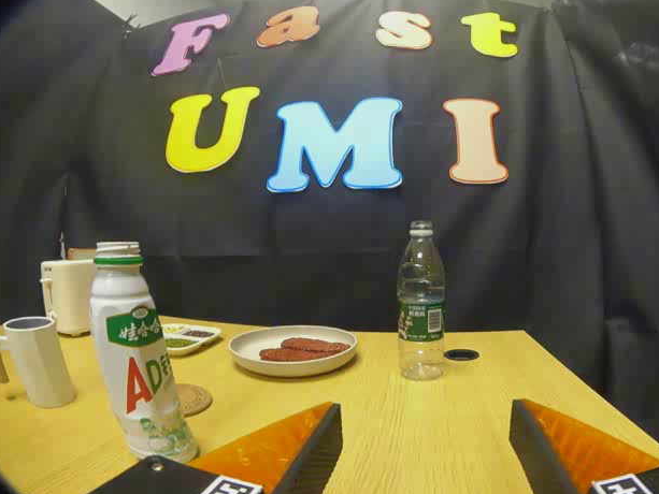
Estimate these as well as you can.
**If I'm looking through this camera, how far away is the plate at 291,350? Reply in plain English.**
From where the picture was taken, the plate at 291,350 is about 49.5 centimeters away.

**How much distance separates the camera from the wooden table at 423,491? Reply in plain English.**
From the viewpoint of this photo, the wooden table at 423,491 is 18.1 centimeters away.

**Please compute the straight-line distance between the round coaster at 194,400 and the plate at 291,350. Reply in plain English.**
Going straight from the round coaster at 194,400 to the plate at 291,350 covers 18.3 centimeters.

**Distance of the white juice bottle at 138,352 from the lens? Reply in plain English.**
From the viewpoint of this photo, the white juice bottle at 138,352 is 20.8 centimeters away.

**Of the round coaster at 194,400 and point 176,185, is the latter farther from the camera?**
Yep

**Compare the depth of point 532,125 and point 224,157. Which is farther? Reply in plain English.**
Ranking point 532,125 and point 224,157 by depth, the farther comes out as point 224,157.

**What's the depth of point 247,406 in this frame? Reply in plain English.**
Looking through the camera, point 247,406 is about 34.6 centimeters away.

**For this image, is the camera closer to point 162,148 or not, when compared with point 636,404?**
Nope

